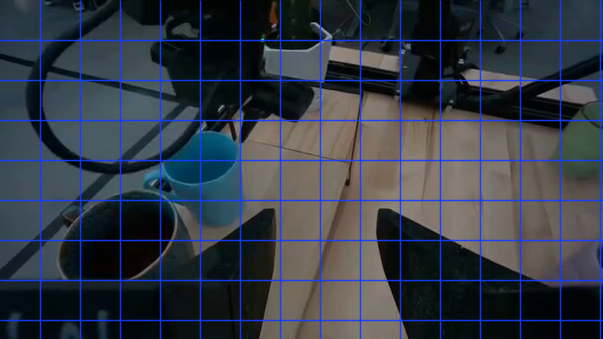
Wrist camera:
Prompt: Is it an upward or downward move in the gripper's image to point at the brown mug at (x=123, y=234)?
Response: down

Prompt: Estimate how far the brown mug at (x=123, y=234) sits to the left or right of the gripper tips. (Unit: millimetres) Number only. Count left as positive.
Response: 193

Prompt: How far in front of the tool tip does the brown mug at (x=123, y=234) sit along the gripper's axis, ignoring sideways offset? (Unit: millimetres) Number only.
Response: 170

